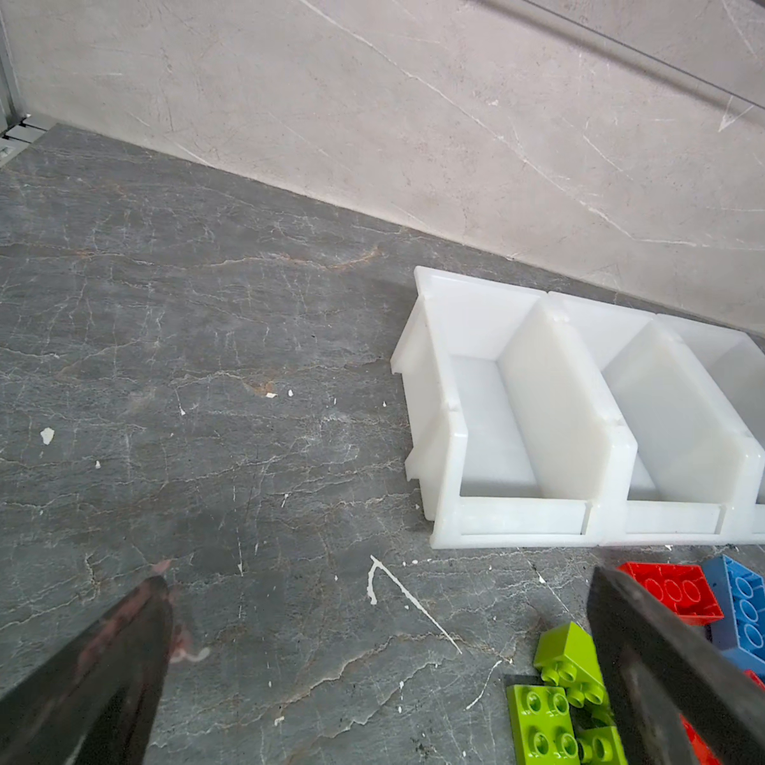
In this photo, which way should my eyes move to go from the green brick located at 546,742 to the blue rectangular plastic brick located at 741,633, left or right?
(A) right
(B) left
=> A
If the box drawn around the green brick located at 546,742 is expanded until it covers the blue rectangular plastic brick located at 741,633 too, which vertical edge of the box stays where it was, the left or right one?
(A) right
(B) left
=> B
